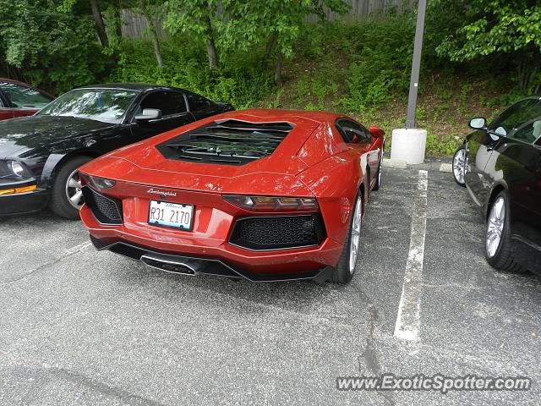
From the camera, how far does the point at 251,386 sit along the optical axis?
202cm

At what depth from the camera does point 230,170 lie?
2496 millimetres

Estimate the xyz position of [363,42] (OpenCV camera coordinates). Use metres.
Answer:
(2.92, -5.05, 11.88)

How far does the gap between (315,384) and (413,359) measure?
0.61 meters

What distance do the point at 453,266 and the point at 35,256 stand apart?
3.81m

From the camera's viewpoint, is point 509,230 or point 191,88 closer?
point 509,230

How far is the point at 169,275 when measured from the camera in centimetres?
317

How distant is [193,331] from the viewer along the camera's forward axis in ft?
8.04

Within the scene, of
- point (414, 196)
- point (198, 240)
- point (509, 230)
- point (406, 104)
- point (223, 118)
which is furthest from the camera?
point (406, 104)

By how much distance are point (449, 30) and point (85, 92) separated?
26.9ft

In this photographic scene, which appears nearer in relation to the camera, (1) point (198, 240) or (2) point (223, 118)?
(1) point (198, 240)

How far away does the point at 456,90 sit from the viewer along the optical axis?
9984 mm

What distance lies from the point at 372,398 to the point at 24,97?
7.47 m

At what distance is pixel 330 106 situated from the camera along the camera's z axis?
1037cm

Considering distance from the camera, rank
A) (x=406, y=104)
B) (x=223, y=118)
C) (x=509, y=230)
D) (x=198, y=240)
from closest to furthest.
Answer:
(x=198, y=240) < (x=509, y=230) < (x=223, y=118) < (x=406, y=104)

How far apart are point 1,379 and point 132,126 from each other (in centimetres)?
345

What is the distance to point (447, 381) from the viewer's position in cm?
204

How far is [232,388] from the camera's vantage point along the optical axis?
2006 mm

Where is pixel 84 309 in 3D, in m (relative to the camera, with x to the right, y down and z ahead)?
(-1.33, 0.77, 2.70)

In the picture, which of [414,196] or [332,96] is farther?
[332,96]

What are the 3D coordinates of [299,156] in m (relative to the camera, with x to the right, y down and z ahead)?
(0.21, -0.33, 2.68)

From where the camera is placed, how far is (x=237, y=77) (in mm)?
11586

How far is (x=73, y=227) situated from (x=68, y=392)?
261 cm
